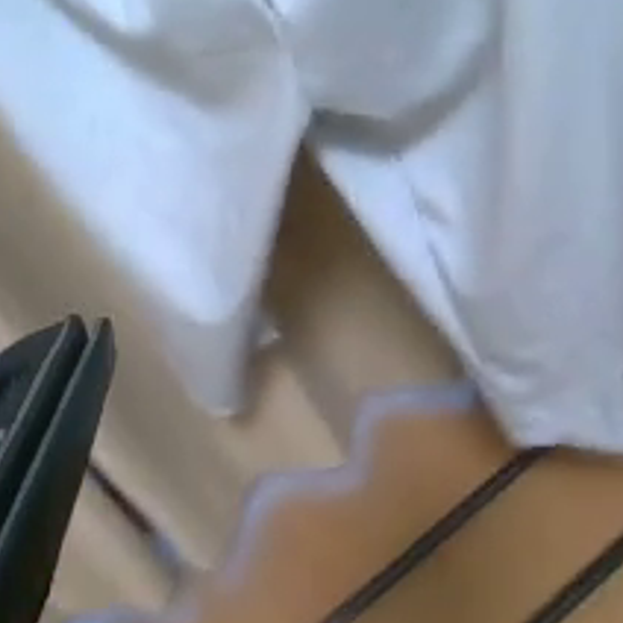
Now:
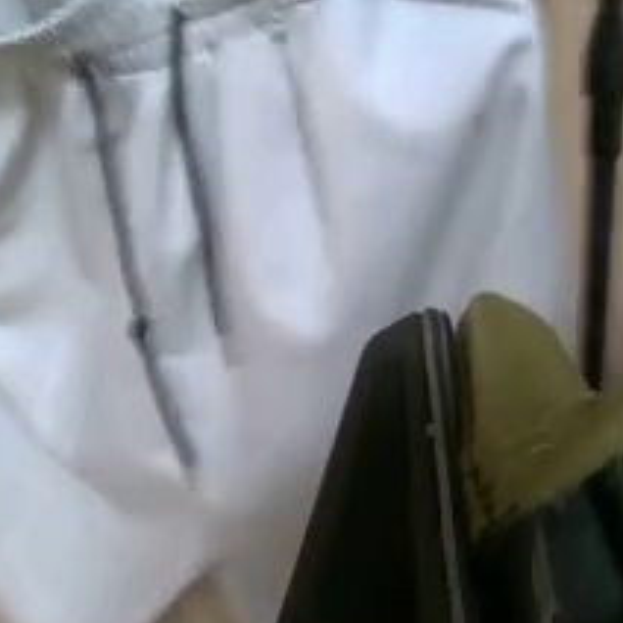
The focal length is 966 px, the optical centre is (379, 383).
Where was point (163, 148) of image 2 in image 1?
out of view
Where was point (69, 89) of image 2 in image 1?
out of view
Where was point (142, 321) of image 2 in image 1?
out of view
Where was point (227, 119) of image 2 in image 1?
out of view
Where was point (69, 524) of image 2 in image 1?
[168, 147]
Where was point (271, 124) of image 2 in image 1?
out of view
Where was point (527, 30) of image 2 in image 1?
out of view
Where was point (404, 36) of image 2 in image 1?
out of view
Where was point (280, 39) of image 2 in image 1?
out of view
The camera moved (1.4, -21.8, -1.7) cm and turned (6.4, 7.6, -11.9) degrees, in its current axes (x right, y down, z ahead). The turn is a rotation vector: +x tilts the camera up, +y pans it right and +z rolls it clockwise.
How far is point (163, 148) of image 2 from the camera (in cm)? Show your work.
In image 1: out of view, so can't triangulate
Estimated depth: about 41.7 cm
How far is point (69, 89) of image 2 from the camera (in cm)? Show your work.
In image 1: out of view, so can't triangulate
Estimated depth: about 41.9 cm
